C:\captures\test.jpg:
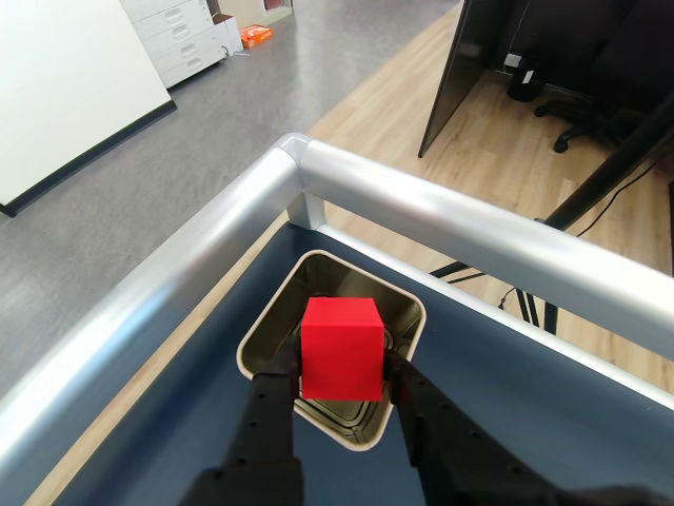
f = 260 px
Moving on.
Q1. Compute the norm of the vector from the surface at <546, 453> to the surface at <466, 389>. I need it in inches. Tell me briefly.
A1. Somewhere around 2.2 inches.

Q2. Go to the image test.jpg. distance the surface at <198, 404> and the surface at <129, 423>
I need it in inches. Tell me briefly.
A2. About 1.8 inches apart.

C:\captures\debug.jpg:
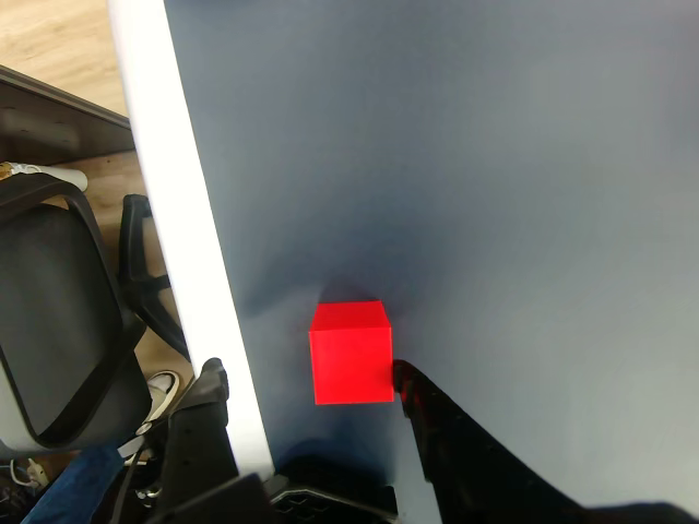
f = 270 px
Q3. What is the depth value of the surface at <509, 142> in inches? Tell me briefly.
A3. Somewhere near 4.7 inches.

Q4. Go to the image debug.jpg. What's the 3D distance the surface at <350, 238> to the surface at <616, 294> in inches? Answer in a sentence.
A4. It comes to 5.6 inches.

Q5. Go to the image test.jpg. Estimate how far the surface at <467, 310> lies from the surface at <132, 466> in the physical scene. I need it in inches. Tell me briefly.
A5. About 9.5 inches.

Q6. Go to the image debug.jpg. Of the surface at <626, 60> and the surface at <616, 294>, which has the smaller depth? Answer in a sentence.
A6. The surface at <626, 60> is the nearer one.

